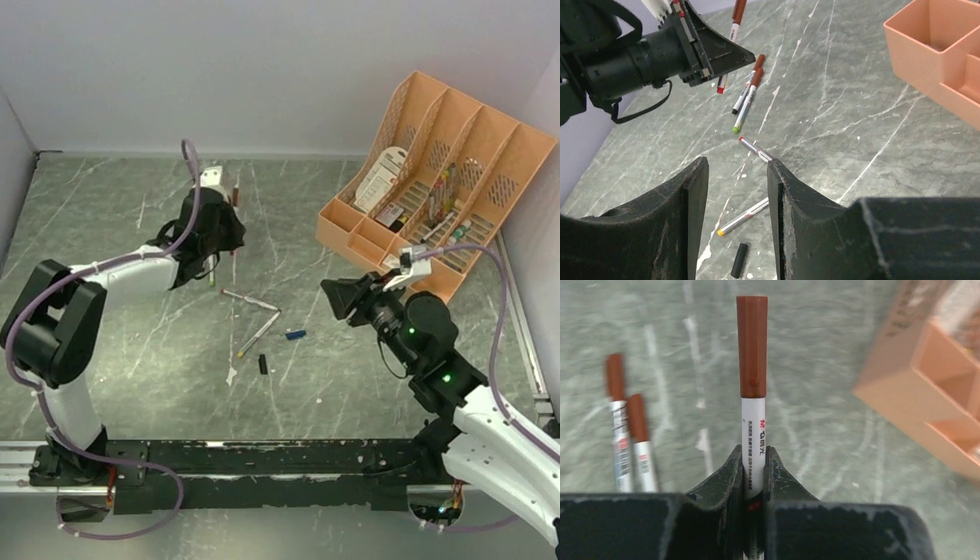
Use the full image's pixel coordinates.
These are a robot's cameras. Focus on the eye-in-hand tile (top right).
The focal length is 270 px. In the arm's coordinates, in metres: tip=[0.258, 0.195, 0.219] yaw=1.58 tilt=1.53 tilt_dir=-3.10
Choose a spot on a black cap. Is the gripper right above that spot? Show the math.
Black cap: pixel (739, 260)
Going straight down, the gripper lands at: (841, 249)
Offset right in the picture ≈ -0.129 m
Offset up in the picture ≈ 0.000 m
Picture right, in the arm's axes = (cos(yaw), sin(yaw)) = (cos(1.58), sin(1.58)) = (-0.009, 1.000)
Picture up, in the arm's axes = (-sin(yaw), cos(yaw)) = (-1.000, -0.009)
Move = offset right × picture right + offset up × picture up = -0.129 × (-0.009, 1.000) + 0.000 × (-1.000, -0.009) = (0.001, -0.129) m
Target = tip + move = (0.258, 0.195) + (0.001, -0.129) = (0.259, 0.066) m
Length of the move = √(0.001² + (-0.129)²) = 0.129 m
Lined up (within 0.02 m)? 0.129 ≥ 0.02, so no
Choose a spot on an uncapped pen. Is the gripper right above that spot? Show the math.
Uncapped pen: pixel (757, 150)
Going straight down, the gripper lands at: (841, 249)
Offset right in the picture ≈ -0.100 m
Offset up in the picture ≈ 0.158 m
Picture right, in the arm's axes = (cos(yaw), sin(yaw)) = (cos(1.58), sin(1.58)) = (-0.009, 1.000)
Picture up, in the arm's axes = (-sin(yaw), cos(yaw)) = (-1.000, -0.009)
Move = offset right × picture right + offset up × picture up = -0.100 × (-0.009, 1.000) + 0.158 × (-1.000, -0.009) = (-0.157, -0.101) m
Target = tip + move = (0.258, 0.195) + (-0.157, -0.101) = (0.101, 0.094) m
Length of the move = √((-0.157)² + (-0.101)²) = 0.187 m
Lined up (within 0.02 m)? 0.187 ≥ 0.02, so no
